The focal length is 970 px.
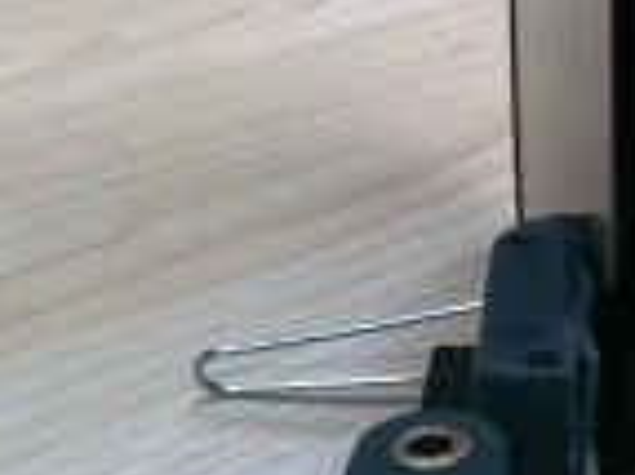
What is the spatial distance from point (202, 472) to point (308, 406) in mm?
27

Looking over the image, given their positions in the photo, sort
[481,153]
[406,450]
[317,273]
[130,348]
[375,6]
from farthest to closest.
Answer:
[375,6] → [481,153] → [317,273] → [130,348] → [406,450]

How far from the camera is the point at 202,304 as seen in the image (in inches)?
9.58

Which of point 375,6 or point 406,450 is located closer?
point 406,450

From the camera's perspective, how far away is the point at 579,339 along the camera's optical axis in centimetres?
7.8

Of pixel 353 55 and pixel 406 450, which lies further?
pixel 353 55

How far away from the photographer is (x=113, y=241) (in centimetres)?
26.0

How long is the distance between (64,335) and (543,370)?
17.7 centimetres

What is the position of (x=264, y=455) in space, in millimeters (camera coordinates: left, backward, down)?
(10, -210, 46)

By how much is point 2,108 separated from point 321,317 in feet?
0.395

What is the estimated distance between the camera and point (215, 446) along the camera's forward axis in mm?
211

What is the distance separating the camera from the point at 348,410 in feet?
0.720

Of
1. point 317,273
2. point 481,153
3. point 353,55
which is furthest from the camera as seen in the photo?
point 353,55

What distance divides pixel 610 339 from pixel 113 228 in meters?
0.202

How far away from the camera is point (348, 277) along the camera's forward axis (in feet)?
0.829

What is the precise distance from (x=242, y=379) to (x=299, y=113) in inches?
4.36

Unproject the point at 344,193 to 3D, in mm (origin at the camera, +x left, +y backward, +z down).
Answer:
(-9, -280, -13)

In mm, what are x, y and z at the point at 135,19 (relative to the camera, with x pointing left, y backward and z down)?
(58, -348, -73)

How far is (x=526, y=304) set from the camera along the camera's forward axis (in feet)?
0.279

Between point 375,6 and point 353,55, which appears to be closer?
point 353,55

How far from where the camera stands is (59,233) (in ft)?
0.856

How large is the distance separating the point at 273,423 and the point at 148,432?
2.5cm

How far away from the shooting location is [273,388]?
8.80 inches
